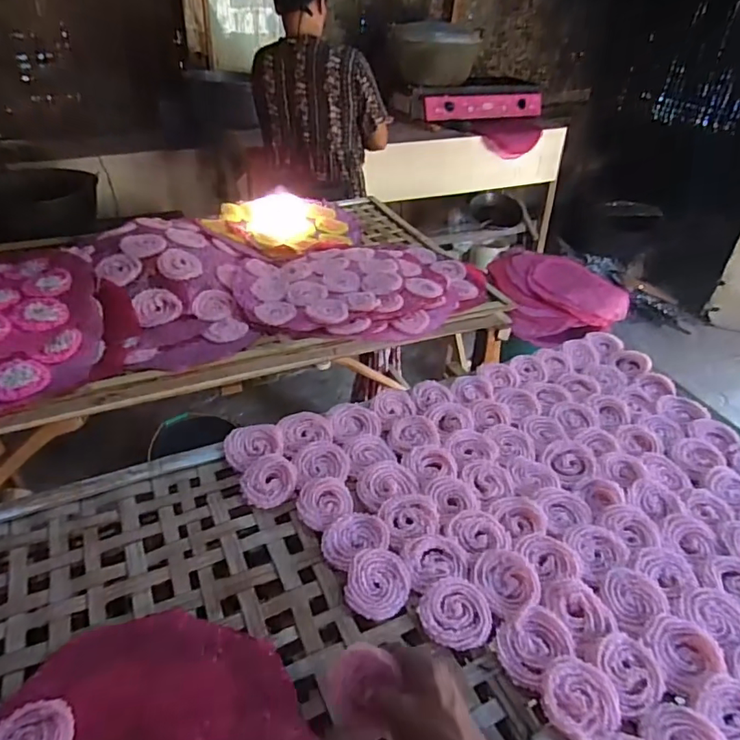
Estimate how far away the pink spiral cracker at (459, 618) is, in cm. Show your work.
Edges: (417, 613), (491, 613)
Actual span: about 8.1 cm
Span in the image = 491 - 417 = 74 px
Focal length: about 510 px
Distance = focal length * actual span / span in the image = 510 * 8.1 / 74 = 55.8 cm
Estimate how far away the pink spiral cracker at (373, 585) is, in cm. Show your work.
Edges: (377, 549), (377, 621)
Actual span: about 8.2 cm
Span in the image = 621 - 549 = 72 px
Distance = focal length * actual span / span in the image = 510 * 8.2 / 72 = 58.1 cm
